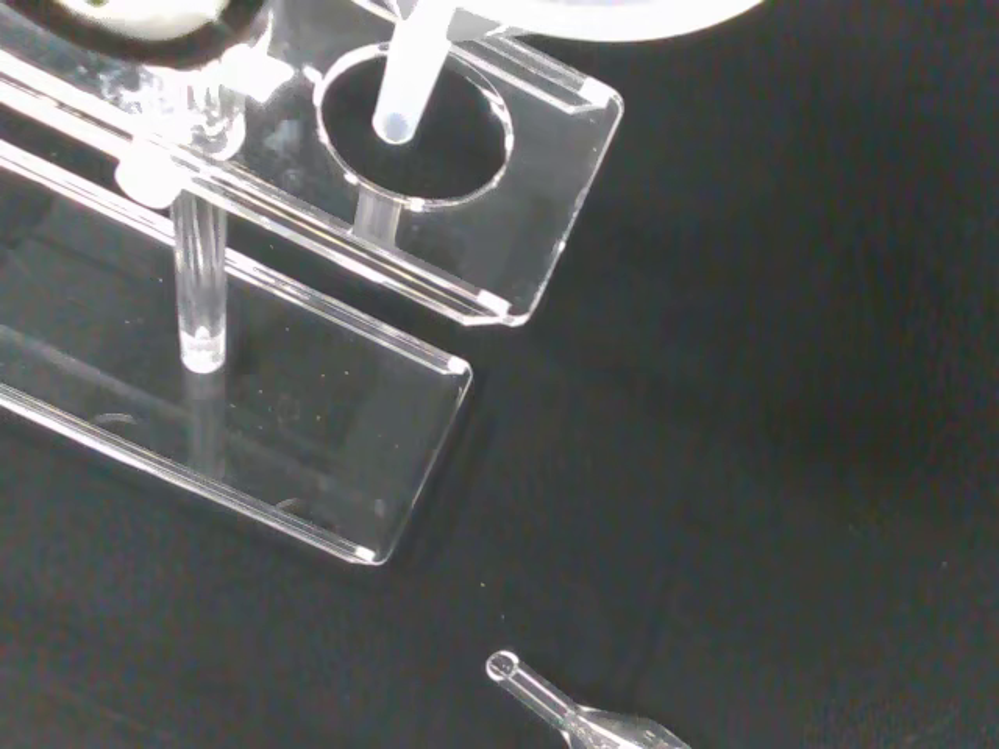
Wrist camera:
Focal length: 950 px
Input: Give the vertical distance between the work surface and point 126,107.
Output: 18.4 cm
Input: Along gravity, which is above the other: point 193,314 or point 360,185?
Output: point 360,185
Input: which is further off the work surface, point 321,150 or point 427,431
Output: point 321,150
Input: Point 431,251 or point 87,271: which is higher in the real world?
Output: point 431,251
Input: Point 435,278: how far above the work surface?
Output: 18.2 cm
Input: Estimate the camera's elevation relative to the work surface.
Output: 35.8 cm
